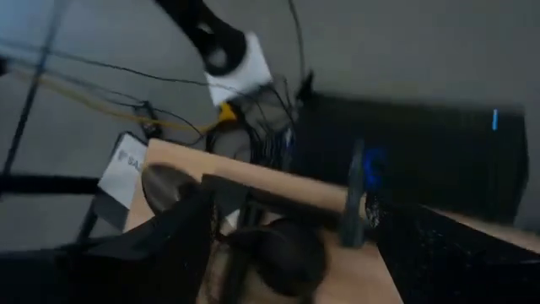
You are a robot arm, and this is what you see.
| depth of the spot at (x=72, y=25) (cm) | 176.3 |
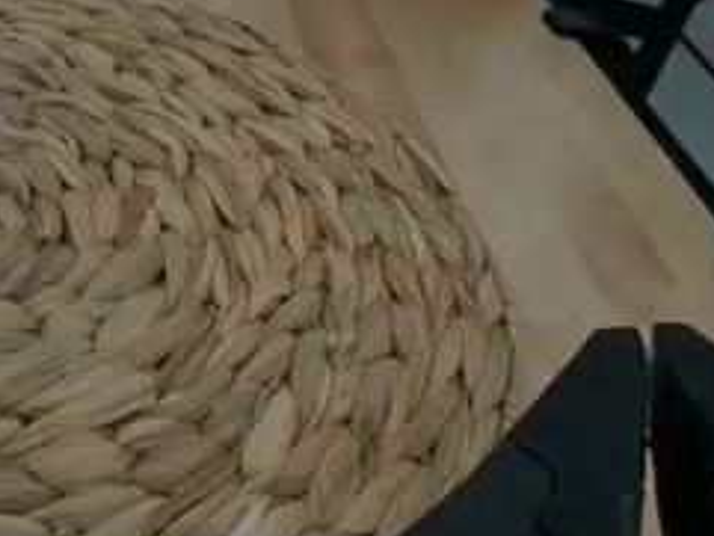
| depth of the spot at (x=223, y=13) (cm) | 48.8 |
